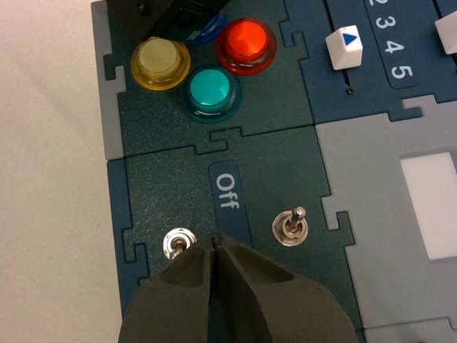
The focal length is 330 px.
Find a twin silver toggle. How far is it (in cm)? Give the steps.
Pixel: (291, 226)
Opposite edges: (272, 230), (307, 224)
Size in the image = √((307 - 272)² + (230 - 224)²) = 36 px
Physical size ≈ 1.6 cm
Depth = focal length × physical size / size in the image = 330 × 1.6 / 36 = 14.7 cm
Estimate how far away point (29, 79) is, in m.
0.29
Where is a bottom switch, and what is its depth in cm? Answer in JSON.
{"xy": [177, 242], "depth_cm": 16.3}
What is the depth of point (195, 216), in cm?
16.6
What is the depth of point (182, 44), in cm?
18.3
